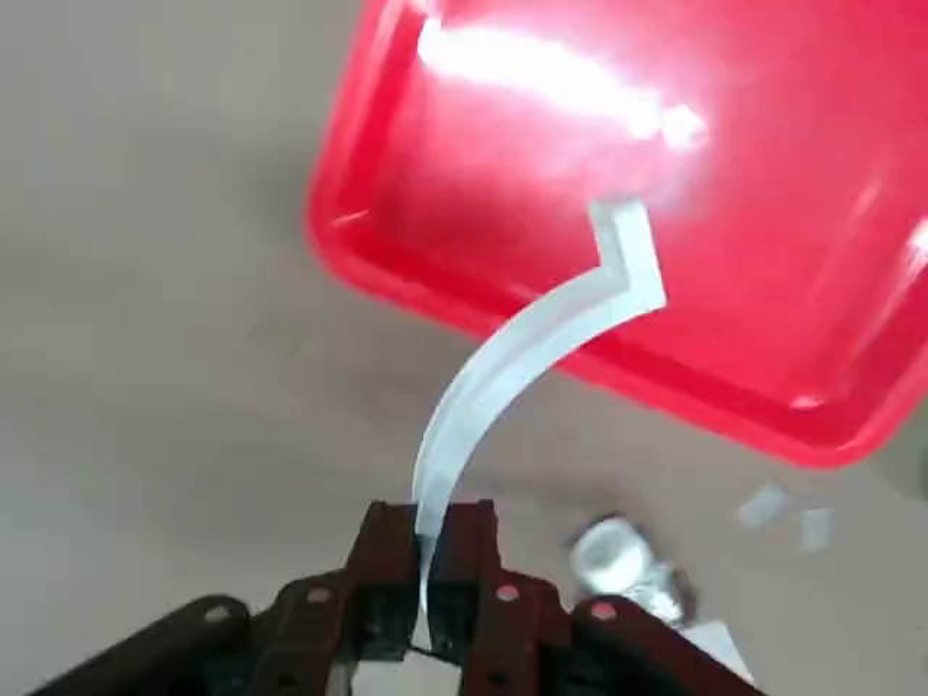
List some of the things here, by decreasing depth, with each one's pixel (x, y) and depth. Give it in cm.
- small white paper piece: [817, 524], 36.0 cm
- small white paper piece: [769, 500], 35.5 cm
- shiny silver metal object: [611, 557], 33.4 cm
- red plastic tray: [776, 152], 28.5 cm

